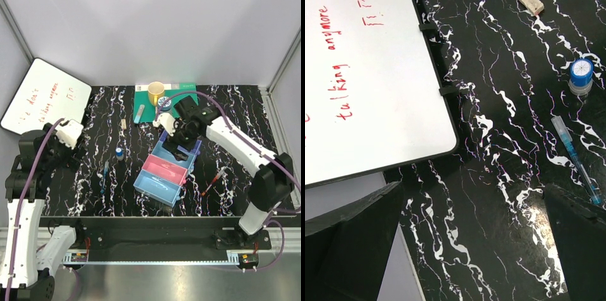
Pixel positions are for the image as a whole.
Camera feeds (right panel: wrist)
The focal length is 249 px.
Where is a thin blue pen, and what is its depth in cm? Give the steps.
Position in the image: (575, 159)
Endpoints: (555, 116), (599, 204)
Apparent span = sqrt((599 - 555)**2 + (204 - 116)**2) = 98 px
Actual span ~ 14.4 cm
Distance from the camera = focal length * actual span / apparent span = 249 * 14.4 / 98 = 36.6 cm
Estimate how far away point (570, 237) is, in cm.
11.0
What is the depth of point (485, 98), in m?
0.439
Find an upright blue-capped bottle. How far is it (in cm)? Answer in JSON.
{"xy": [582, 75], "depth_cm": 32.0}
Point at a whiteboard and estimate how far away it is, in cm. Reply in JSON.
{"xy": [349, 95], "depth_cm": 39.9}
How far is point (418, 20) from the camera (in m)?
0.482
